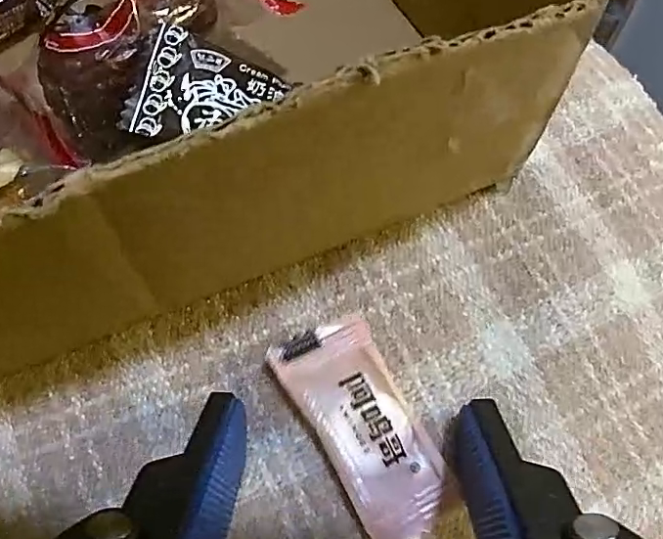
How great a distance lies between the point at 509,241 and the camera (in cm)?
14.4

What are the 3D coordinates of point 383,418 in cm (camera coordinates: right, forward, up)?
(1.1, 12.3, -3.1)

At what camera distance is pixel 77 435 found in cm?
11.9

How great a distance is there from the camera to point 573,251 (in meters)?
0.144

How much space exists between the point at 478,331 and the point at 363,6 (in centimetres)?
10.7

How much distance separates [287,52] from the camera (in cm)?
16.4

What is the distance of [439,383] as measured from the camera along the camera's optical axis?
12.8 cm

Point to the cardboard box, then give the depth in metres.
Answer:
(243, 221), 0.104 metres

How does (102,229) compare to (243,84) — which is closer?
(102,229)

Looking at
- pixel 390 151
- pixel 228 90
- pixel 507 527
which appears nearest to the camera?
pixel 507 527

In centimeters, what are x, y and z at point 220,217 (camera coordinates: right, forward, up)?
(-1.8, 9.9, 0.9)

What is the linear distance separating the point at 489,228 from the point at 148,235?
0.284 ft

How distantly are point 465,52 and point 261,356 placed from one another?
0.076 m

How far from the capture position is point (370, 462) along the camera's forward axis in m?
0.118

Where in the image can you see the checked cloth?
(625, 309)

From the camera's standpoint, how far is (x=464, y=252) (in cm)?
14.3

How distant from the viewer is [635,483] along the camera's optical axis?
0.392 feet

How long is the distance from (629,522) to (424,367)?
0.060 meters

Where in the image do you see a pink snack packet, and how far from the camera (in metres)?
(363, 433), 0.121 metres

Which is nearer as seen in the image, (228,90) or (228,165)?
(228,165)
